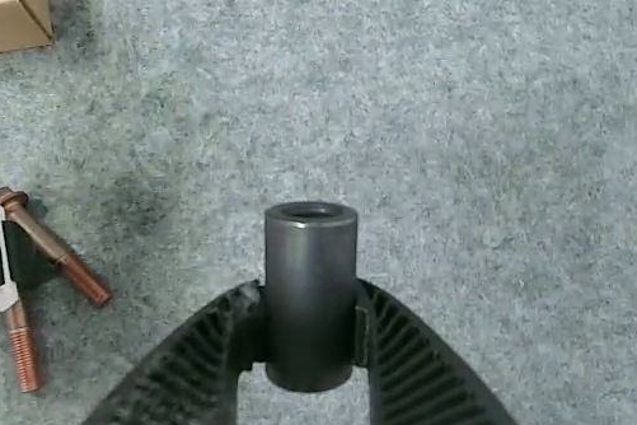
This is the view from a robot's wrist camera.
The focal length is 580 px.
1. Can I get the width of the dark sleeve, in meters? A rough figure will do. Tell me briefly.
The true width of the dark sleeve is 0.02 m.
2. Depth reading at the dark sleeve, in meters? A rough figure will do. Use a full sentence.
The distance from the camera to the dark sleeve comes out to 0.12 m.
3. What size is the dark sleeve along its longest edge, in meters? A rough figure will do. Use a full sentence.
The longest measurement of the dark sleeve is around 0.04 m.
